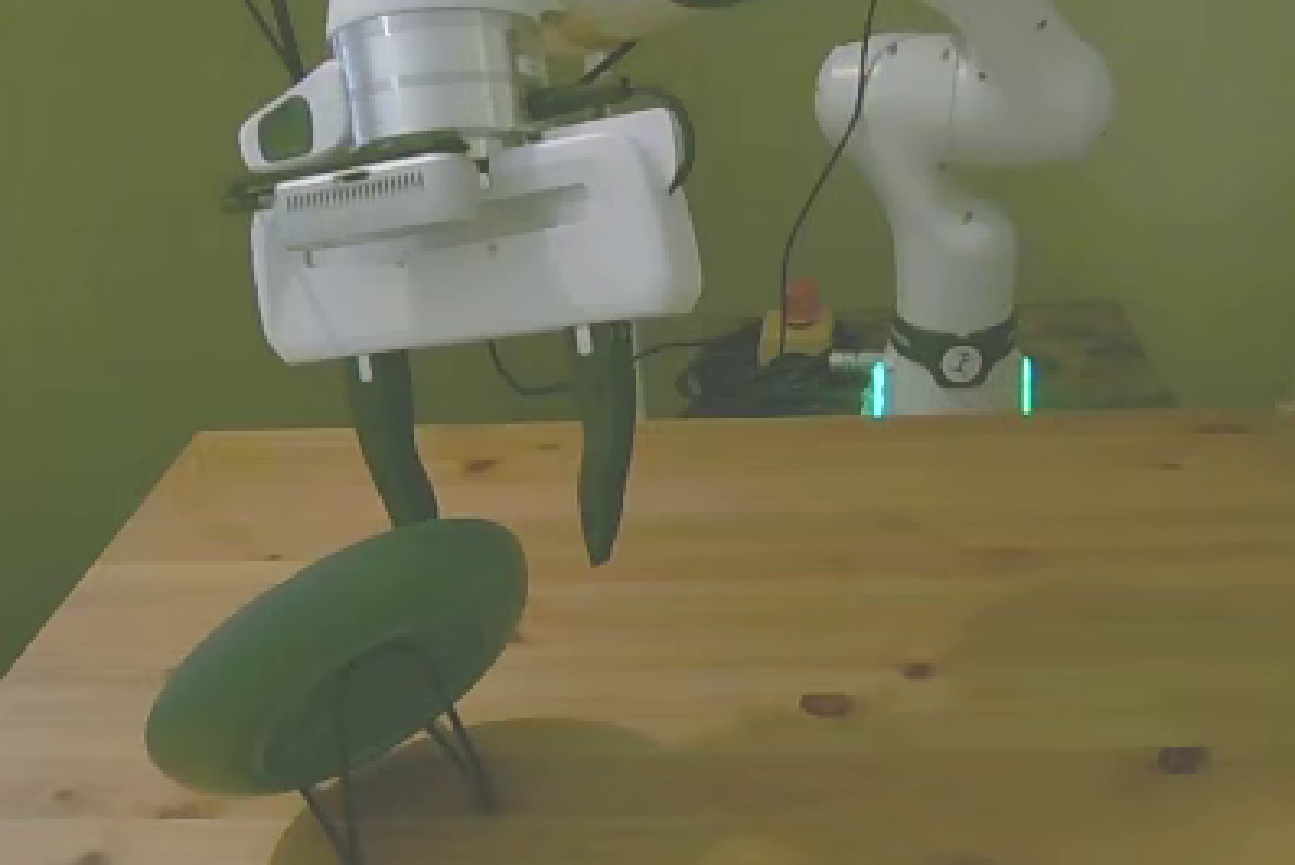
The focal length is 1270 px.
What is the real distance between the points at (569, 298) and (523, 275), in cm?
2.2
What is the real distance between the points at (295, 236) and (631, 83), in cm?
16.5
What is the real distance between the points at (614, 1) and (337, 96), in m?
0.12
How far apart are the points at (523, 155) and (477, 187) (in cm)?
2.5
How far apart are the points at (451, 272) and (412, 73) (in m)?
0.08
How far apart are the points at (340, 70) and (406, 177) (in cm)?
4.7
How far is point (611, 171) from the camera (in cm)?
49.0
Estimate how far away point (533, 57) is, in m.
0.51
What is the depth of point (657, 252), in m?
0.49
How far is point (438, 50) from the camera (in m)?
0.48
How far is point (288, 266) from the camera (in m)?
0.55
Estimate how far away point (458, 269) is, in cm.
52.0
